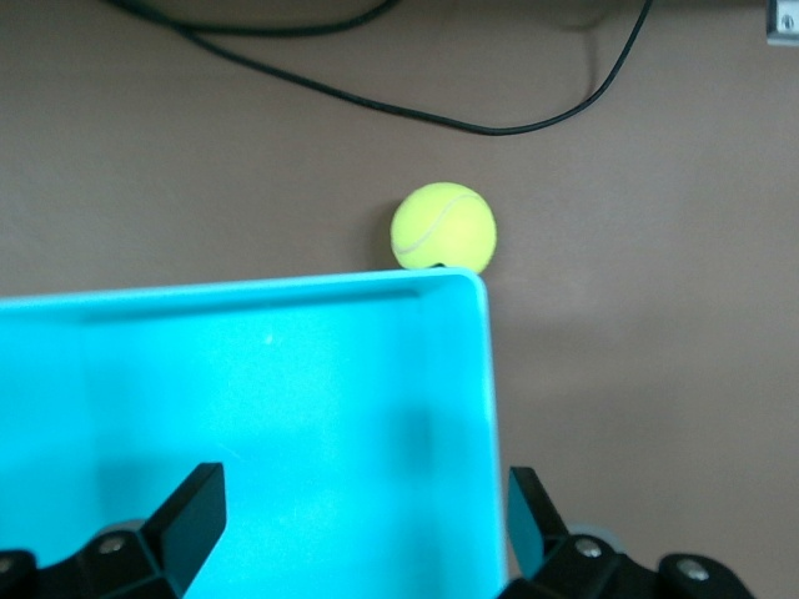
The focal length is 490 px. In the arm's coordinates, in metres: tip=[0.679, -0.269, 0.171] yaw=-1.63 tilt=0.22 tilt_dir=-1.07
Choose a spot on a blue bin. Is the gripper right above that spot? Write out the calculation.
Blue bin: pixel (337, 392)
Going straight down, the gripper lands at: (338, 389)
Gap right in the picture ≈ -0.001 m
Gap up in the picture ≈ -0.002 m
Picture right, in the arm's axes = (cos(yaw), sin(yaw)) = (cos(-1.63), sin(-1.63)) = (-0.059, -0.998)
Picture up, in the arm's axes = (-sin(yaw), cos(yaw)) = (0.998, -0.059)
Move = gap right × picture right + gap up × picture up = -0.001 × (-0.059, -0.998) + (-0.002) × (0.998, -0.059) = (-0.002, 0.001) m
Goal = tip + move = (0.679, -0.269) + (-0.002, 0.001) = (0.677, -0.268) m
Distance to move = √((-0.002)² + 0.001²) = 0.002 m
Lined up (within 0.02 m)? 0.002 < 0.02, so yes
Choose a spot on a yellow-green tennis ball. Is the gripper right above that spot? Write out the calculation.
Yellow-green tennis ball: pixel (442, 225)
Going straight down, the gripper lands at: (338, 389)
Gap right in the picture ≈ 0.062 m
Gap up in the picture ≈ 0.106 m
Picture right, in the arm's axes = (cos(yaw), sin(yaw)) = (cos(-1.63), sin(-1.63)) = (-0.059, -0.998)
Picture up, in the arm's axes = (-sin(yaw), cos(yaw)) = (0.998, -0.059)
Move = gap right × picture right + gap up × picture up = 0.062 × (-0.059, -0.998) + 0.106 × (0.998, -0.059) = (0.102, -0.068) m
Goal = tip + move = (0.679, -0.269) + (0.102, -0.068) = (0.781, -0.337) m
Distance to move = √(0.102² + (-0.068)²) = 0.123 m
Lined up (within 0.02 m)? 0.123 ≥ 0.02, so no
